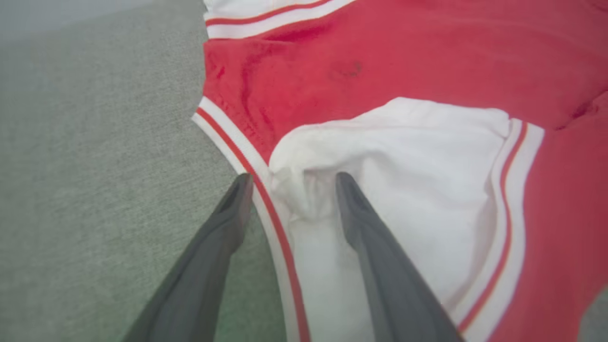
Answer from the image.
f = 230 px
1. For this image, is the camera closer to point (171, 254) or not, when compared with point (161, 152)?
A. Yes B. No
A
2. How far is point (503, 115) from where the picture was taken?
A. 26.7 cm B. 13.5 cm
B
3. Guess how far point (511, 176) is from the lens.
A. 11.7 cm B. 6.1 cm C. 22.6 cm
A
4. From the viewpoint of this shot, is point (460, 218) under 24 cm away?
A. Yes B. No
A
5. How much distance separates the camera from point (274, 166)?
A. 7.2 cm B. 18.6 cm C. 29.8 cm D. 11.6 cm
D
6. Does point (64, 296) lie beyond 5 cm of the camera?
A. Yes B. No
A
7. Roughly how far is point (503, 115) from point (460, 218) in the actual scene?
A. 7.6 cm B. 4.1 cm C. 2.2 cm D. 14.1 cm
A
